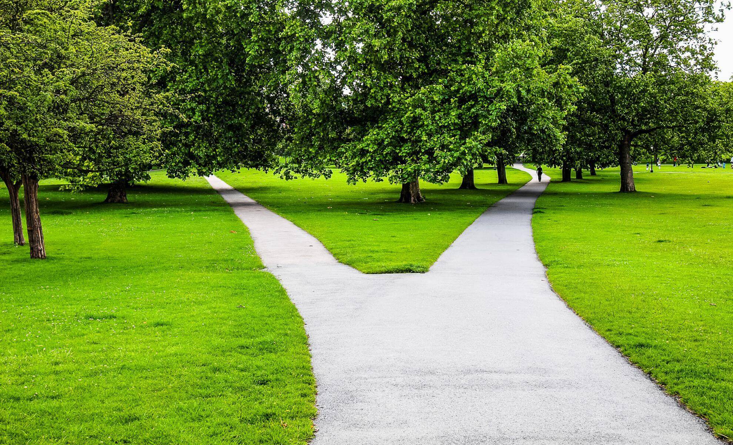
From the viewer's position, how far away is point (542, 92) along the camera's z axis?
1124 inches

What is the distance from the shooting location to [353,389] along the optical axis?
5.82 m

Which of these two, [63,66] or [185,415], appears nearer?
[185,415]

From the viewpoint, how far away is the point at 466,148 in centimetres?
2506

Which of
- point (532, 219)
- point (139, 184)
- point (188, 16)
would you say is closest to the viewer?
point (532, 219)

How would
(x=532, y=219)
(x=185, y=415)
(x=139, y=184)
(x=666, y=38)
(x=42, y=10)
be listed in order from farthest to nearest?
(x=139, y=184) → (x=666, y=38) → (x=532, y=219) → (x=42, y=10) → (x=185, y=415)

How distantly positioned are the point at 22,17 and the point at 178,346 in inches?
420

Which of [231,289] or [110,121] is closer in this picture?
[231,289]

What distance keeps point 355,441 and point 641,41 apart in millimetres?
39348

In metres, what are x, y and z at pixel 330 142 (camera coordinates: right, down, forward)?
(-1.88, -4.23, 29.84)

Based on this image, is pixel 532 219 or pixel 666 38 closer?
pixel 532 219

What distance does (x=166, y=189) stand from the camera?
45.7 metres

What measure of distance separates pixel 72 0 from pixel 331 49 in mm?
15883

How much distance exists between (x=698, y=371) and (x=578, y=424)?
2240 mm

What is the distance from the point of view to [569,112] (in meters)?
35.4

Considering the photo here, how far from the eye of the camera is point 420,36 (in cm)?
2795

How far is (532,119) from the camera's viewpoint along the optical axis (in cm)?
2717

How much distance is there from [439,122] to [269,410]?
71.7 ft

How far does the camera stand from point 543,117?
27.3 meters

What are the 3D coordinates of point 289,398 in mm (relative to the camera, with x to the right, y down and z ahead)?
(-763, 1740, 5598)

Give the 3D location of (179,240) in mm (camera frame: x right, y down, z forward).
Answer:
(-6062, 571, 18375)

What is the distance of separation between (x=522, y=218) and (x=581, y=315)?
1567 cm

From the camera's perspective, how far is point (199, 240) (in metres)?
18.2
